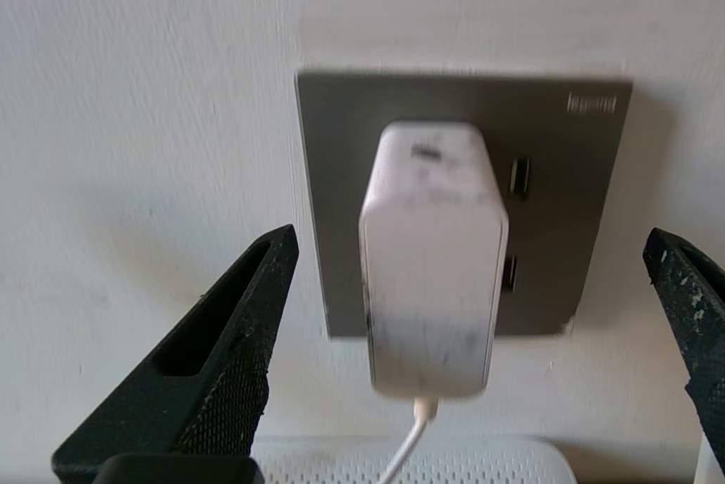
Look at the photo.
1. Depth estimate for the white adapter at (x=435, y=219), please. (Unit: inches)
Around 3.4 inches
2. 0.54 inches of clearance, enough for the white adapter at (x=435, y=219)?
No
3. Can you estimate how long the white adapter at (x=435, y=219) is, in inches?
Around 2.7 inches
